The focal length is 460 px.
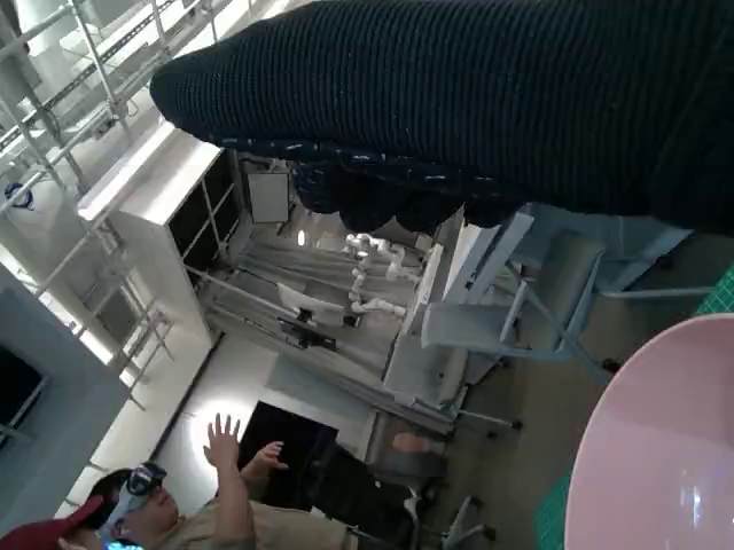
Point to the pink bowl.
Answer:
[665,447]

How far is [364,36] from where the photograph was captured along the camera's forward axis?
0.284ft

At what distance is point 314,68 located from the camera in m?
0.089

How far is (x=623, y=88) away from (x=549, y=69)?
0.038 feet

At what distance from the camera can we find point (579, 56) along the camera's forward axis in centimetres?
7.4

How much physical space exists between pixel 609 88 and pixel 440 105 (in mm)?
27

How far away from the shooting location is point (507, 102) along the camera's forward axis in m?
0.080

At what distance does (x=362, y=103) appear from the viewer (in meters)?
0.088

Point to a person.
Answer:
[218, 504]

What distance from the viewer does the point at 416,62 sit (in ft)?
0.273

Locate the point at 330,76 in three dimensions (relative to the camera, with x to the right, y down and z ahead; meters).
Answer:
(-0.007, -0.038, 0.088)

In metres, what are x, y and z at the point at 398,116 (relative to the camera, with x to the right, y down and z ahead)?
(0.006, -0.030, 0.087)

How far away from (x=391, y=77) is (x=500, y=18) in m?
0.021

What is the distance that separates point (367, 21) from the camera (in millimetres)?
87

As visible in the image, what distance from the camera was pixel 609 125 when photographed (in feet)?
0.245
